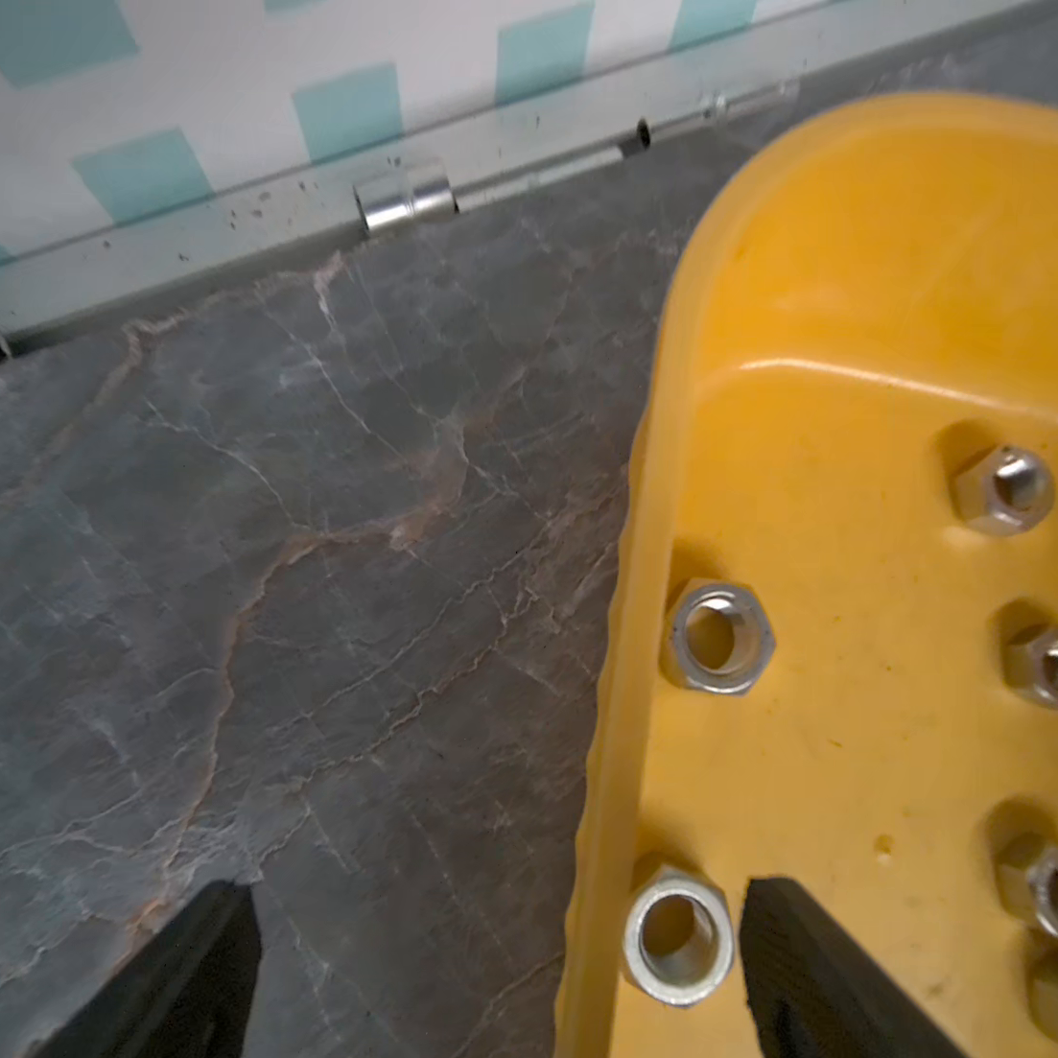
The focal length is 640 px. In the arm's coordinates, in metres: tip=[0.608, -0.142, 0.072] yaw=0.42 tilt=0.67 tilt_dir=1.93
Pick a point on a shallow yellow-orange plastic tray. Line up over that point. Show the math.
Shallow yellow-orange plastic tray: at (963, 273)
Going straight down, the gripper lands at: (476, 842)
Gap right in the picture ≈ 0.102 m
Gap up in the picture ≈ 0.114 m
Picture right, in the arm's axes = (cos(yaw), sin(yaw)) = (cos(0.42), sin(0.42)) = (0.913, 0.408)
Picture up, in the arm's axes = (-sin(yaw), cos(yaw)) = (-0.408, 0.913)
Move = gap right × picture right + gap up × picture up = 0.102 × (0.913, 0.408) + 0.114 × (-0.408, 0.913) = (0.047, 0.146) m
Target = tip + move = (0.608, -0.142) + (0.047, 0.146) = (0.655, 0.004) m
Length of the move = √(0.047² + 0.146²) = 0.153 m
Already lined up (within 0.02 m)? 0.153 ≥ 0.02, so no
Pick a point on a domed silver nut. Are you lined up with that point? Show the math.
Domed silver nut: at (1001, 489)
Going straight down, the gripper lands at: (476, 842)
Gap right in the picture ≈ 0.131 m
Gap up in the picture ≈ 0.078 m
Picture right, in the arm's axes = (cos(yaw), sin(yaw)) = (cos(0.42), sin(0.42)) = (0.913, 0.408)
Picture up, in the arm's axes = (-sin(yaw), cos(yaw)) = (-0.408, 0.913)
Move = gap right × picture right + gap up × picture up = 0.131 × (0.913, 0.408) + 0.078 × (-0.408, 0.913) = (0.088, 0.125) m
Target = tip + move = (0.608, -0.142) + (0.088, 0.125) = (0.696, -0.017) m
Length of the move = √(0.088² + 0.125²) = 0.153 m
Lined up (within 0.02 m)? 0.153 ≥ 0.02, so no
